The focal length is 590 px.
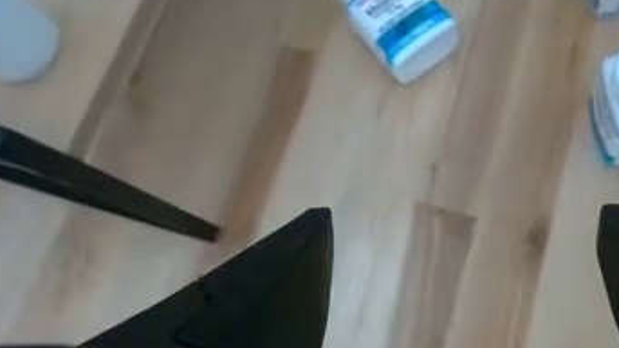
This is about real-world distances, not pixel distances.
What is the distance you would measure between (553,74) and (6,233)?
0.380 m

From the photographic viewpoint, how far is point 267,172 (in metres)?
0.394

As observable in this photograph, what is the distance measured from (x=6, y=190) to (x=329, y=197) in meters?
0.229

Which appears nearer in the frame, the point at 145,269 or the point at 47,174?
the point at 47,174

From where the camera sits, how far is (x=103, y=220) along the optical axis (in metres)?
0.417

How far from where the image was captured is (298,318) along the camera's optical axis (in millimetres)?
86

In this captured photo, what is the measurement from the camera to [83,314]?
0.402 m

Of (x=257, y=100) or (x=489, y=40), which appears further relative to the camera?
(x=257, y=100)

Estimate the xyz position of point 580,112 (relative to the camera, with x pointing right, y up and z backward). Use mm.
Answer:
(171, 38, -347)

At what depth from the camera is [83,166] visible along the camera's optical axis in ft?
0.864

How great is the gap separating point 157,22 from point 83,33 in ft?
0.612

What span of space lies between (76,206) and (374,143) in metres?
0.205

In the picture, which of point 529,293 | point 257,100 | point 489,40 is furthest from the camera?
point 257,100

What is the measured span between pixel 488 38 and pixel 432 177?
0.104m

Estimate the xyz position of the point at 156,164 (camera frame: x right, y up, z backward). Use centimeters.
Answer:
(-10.1, 0.7, -41.8)

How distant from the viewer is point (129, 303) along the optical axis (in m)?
0.395

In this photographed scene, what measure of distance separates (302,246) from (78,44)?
0.717 feet

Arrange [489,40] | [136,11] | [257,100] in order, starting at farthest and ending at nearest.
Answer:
[257,100] > [489,40] > [136,11]

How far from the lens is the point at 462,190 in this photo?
1.163 ft

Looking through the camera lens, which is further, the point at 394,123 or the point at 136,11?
the point at 394,123

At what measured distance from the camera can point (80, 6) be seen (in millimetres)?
278

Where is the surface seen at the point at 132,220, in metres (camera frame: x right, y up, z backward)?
(-0.113, -0.030, -0.411)

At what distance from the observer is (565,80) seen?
35.4 cm
